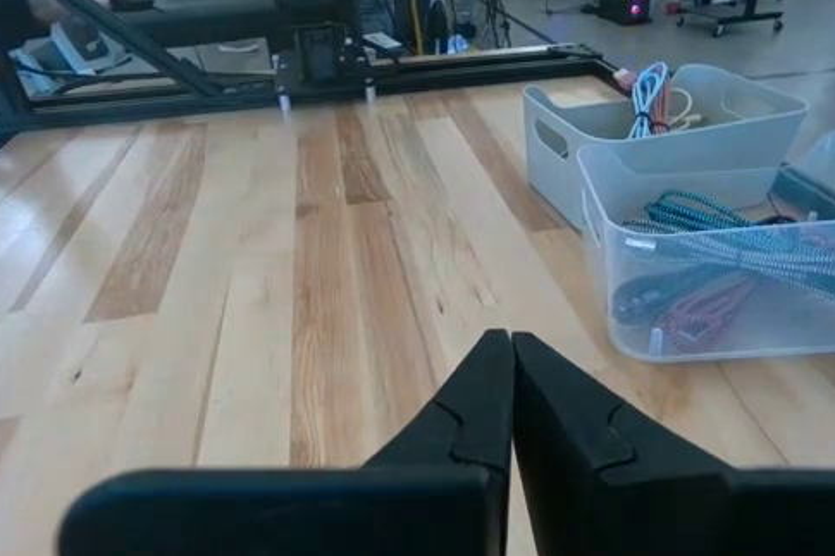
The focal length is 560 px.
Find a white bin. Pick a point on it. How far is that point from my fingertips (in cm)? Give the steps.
Where the fingertips would meet: at (514, 352), depth ≈ 10.9 cm
White bin: at (741, 140), depth ≈ 40.9 cm
Ahead = object depth - fingertip depth = 40.9 - 10.9 = 30.0 cm
Right of the fingertips ≈ 19.5 cm
Down from the fingertips ≈ -10.4 cm
Distance = √(ahead² + right² + down²) = √(30.0² + 19.5² + (-10.4)²) = 37.3 cm
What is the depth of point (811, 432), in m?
0.27
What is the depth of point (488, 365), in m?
0.09
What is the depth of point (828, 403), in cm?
28.8
